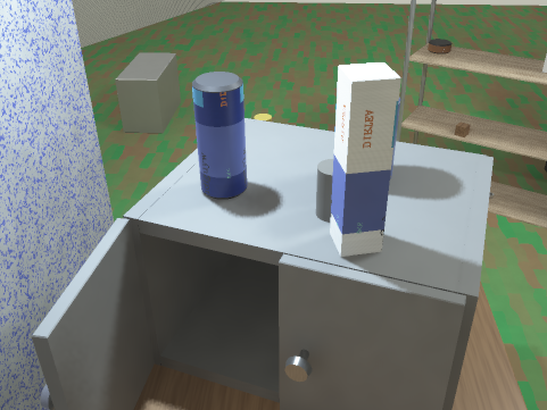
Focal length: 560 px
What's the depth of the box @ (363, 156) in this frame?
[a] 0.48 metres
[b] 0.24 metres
[a] 0.48 metres
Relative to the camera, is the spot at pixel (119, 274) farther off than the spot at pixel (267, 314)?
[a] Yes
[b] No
[b] No
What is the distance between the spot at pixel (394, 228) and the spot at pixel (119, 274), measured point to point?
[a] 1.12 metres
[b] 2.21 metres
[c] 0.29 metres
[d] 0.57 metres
[c] 0.29 metres
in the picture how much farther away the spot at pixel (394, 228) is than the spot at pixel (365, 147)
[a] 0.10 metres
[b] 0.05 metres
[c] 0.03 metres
[a] 0.10 metres
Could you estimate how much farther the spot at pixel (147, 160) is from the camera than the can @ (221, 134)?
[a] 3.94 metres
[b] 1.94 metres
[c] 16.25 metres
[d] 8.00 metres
[b] 1.94 metres
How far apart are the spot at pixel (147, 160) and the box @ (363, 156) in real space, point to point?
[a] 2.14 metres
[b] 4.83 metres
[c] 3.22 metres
[a] 2.14 metres
